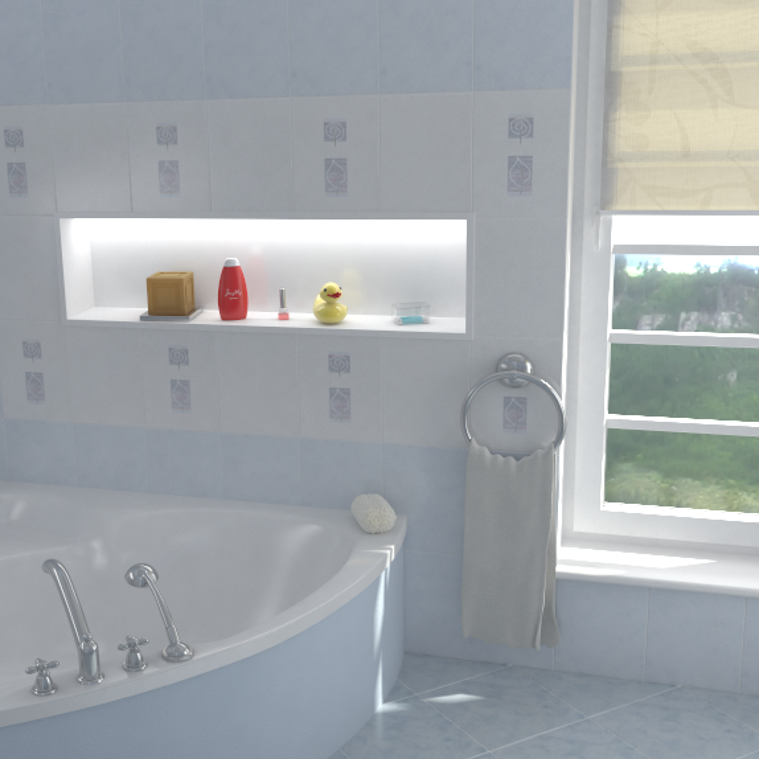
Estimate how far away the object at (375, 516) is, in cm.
340.2
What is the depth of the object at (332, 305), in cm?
347.7
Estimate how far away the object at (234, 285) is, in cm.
356.2
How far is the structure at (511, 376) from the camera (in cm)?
327.2
